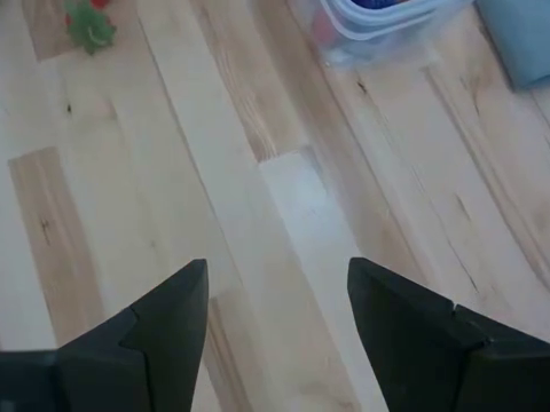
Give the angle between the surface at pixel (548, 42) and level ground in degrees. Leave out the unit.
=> 7
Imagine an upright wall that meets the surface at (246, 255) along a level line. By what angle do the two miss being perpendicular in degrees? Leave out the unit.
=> 0
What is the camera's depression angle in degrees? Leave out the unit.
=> 76
